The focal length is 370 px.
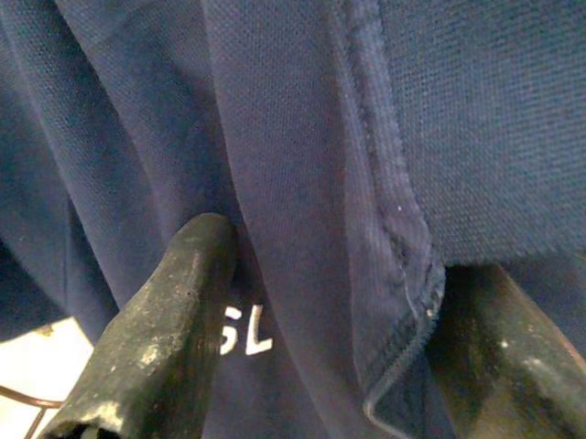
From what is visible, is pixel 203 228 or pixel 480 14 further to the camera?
pixel 203 228

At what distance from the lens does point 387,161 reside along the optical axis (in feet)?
0.206

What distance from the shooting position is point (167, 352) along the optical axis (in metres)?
0.056

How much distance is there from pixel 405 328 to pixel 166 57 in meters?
0.084

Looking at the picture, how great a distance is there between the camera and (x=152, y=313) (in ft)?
0.198

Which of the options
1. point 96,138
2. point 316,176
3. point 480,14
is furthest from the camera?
point 96,138

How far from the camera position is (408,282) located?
0.061 m

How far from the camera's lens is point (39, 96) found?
93 mm

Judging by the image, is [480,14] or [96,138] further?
[96,138]

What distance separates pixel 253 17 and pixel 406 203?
0.148 feet

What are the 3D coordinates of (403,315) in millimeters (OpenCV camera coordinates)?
(18, 15, 61)

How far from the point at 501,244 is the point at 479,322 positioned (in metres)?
0.014

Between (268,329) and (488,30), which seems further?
(268,329)

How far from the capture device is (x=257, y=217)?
0.094 m

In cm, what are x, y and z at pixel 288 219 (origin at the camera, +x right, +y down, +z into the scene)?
(-0.1, -0.1, 9.0)

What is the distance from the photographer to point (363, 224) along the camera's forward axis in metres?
0.067

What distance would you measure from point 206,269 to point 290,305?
35 millimetres

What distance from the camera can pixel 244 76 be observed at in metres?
0.074

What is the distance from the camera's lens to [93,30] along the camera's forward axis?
0.283ft

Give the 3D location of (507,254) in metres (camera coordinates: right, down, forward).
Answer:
(0.034, 0.005, 0.057)

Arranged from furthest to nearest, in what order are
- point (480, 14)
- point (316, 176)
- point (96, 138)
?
point (96, 138)
point (316, 176)
point (480, 14)

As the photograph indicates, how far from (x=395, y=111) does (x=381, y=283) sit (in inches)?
1.16

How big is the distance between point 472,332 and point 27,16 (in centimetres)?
12.0
